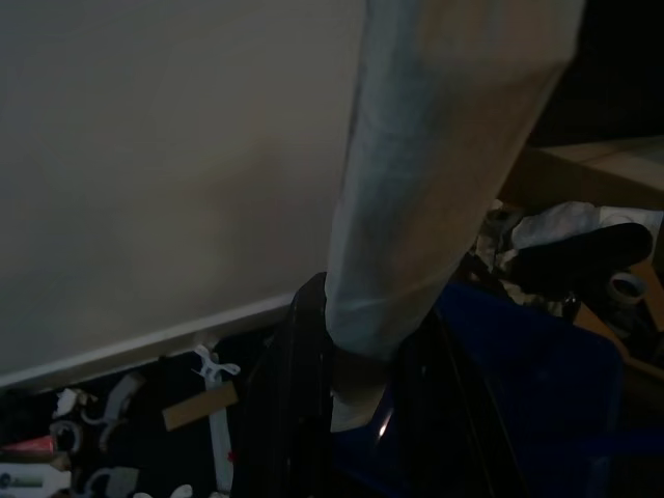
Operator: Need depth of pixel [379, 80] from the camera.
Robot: 5.2 centimeters.
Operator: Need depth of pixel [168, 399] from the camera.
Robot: 65.4 centimeters.
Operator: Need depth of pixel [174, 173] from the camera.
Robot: 34.5 centimeters.
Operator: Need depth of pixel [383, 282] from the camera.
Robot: 6.1 centimeters.
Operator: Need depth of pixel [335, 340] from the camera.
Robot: 7.2 centimeters.
